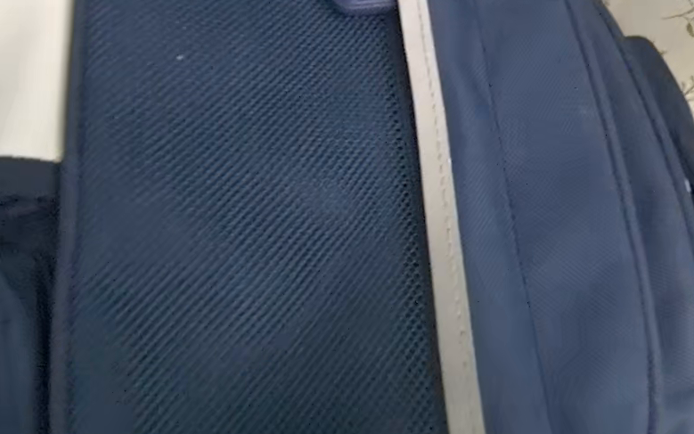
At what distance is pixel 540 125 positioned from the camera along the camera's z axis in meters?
0.19

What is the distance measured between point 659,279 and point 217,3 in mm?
164

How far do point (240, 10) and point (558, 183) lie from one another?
0.378ft

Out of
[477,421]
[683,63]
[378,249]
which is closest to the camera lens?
[477,421]

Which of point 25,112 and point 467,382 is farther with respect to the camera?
point 25,112

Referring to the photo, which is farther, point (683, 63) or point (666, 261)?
point (683, 63)

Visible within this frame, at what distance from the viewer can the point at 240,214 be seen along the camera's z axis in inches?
7.04

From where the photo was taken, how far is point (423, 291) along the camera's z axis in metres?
0.17

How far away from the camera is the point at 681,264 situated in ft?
0.59

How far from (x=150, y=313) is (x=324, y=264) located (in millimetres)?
48

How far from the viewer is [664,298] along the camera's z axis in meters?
0.18

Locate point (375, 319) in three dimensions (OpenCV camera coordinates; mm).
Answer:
(9, 27, 167)

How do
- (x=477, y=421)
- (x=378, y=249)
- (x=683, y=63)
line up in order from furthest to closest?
(x=683, y=63)
(x=378, y=249)
(x=477, y=421)

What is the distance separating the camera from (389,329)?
166mm

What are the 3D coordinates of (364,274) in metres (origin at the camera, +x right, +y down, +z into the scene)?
(0.006, 0.016, 0.172)

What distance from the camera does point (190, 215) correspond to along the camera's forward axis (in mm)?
177

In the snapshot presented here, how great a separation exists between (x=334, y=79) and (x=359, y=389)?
0.09 metres

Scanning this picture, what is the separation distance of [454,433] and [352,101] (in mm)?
100

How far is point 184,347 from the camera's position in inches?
6.46

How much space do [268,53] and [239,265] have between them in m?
0.07

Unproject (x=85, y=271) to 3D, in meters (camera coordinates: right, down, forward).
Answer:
(-0.069, 0.014, 0.171)

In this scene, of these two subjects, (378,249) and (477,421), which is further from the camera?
(378,249)

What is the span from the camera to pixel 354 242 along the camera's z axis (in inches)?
6.92
